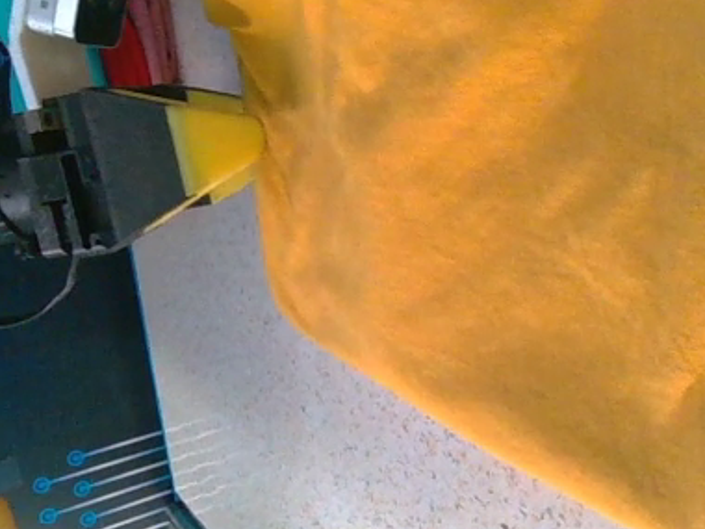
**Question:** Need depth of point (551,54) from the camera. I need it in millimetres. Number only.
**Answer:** 187

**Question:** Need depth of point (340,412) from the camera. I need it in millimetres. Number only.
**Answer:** 388

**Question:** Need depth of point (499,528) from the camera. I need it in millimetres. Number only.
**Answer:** 280

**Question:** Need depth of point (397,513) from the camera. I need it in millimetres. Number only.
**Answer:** 352

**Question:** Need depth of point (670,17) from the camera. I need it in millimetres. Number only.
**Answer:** 163

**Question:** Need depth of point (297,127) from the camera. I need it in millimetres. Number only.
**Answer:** 305

